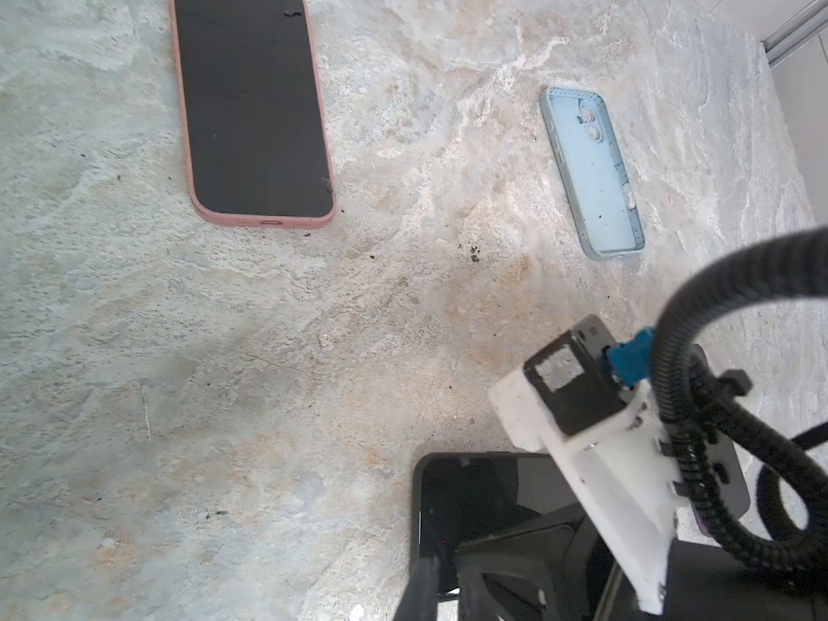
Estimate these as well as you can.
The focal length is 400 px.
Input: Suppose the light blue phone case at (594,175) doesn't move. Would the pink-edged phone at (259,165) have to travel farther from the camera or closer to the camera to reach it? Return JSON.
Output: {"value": "farther"}
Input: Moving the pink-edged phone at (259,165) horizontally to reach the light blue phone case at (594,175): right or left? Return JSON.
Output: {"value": "right"}
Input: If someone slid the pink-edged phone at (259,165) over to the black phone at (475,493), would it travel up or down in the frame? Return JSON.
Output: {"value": "down"}
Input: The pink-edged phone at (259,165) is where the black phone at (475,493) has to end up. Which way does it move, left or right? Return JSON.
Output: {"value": "left"}
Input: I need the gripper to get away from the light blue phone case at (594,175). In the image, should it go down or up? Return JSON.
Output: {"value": "down"}
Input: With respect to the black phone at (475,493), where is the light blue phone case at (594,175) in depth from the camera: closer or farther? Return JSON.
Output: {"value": "farther"}
